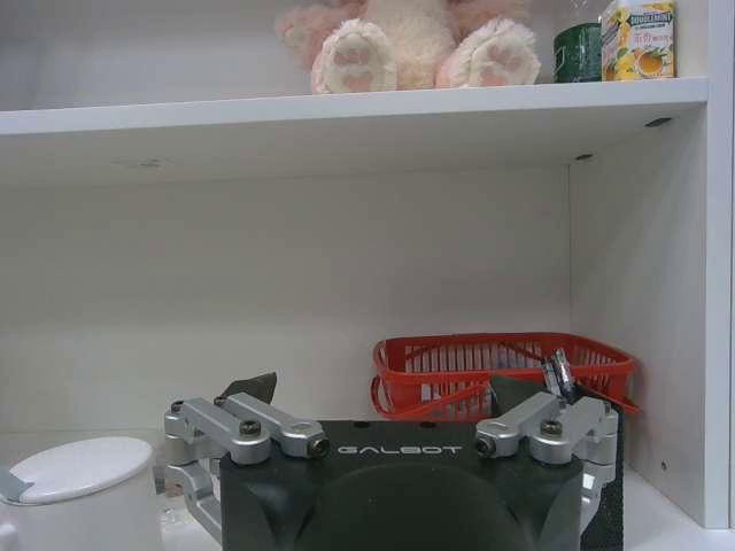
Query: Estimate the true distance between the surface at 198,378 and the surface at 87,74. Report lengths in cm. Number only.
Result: 42.1
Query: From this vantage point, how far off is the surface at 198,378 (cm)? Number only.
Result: 59.6
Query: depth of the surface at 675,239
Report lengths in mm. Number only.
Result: 370
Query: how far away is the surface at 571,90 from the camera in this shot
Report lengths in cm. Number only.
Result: 33.0
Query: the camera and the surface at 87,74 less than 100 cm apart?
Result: yes
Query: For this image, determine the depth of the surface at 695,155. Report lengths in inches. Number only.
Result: 13.5
